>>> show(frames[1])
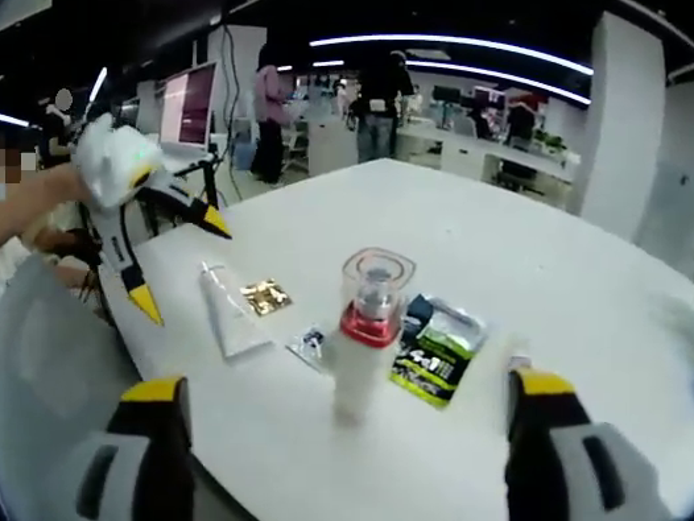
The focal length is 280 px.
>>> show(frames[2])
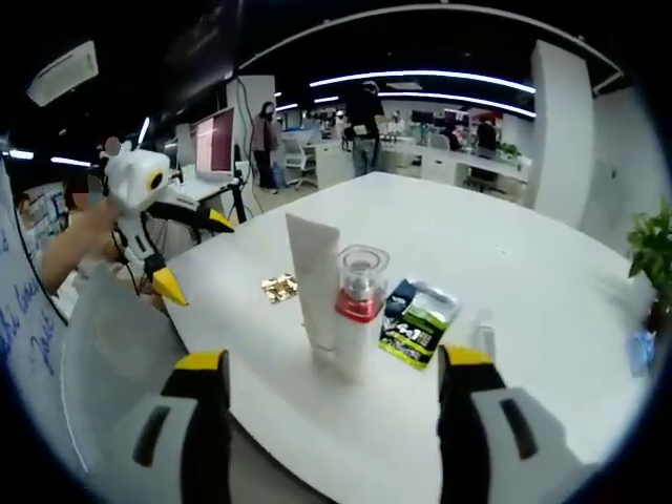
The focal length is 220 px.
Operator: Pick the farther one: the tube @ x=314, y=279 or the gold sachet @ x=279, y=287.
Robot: gold sachet
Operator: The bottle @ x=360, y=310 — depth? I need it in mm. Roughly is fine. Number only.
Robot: 169
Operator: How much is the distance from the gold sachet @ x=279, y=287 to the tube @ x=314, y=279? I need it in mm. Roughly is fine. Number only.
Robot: 215
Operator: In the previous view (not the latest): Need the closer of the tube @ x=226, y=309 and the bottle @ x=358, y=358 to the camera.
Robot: bottle
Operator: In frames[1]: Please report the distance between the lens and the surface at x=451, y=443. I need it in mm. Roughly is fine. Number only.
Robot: 205
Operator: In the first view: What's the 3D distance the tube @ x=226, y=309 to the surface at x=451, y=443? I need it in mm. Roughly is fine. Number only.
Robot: 300
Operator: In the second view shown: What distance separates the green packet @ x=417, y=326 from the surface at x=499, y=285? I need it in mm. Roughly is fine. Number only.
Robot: 220
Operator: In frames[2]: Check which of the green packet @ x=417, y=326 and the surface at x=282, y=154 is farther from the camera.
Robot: surface at x=282, y=154
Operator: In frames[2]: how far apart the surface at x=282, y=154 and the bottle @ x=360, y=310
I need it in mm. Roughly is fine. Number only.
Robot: 3670
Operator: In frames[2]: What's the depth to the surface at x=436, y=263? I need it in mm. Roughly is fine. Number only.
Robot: 425
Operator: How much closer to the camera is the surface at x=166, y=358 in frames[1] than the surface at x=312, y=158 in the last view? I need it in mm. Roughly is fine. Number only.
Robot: 2976
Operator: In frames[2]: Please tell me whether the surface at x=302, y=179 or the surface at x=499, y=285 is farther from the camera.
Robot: surface at x=302, y=179
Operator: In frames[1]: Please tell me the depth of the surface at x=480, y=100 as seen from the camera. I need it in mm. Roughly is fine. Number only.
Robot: 3718
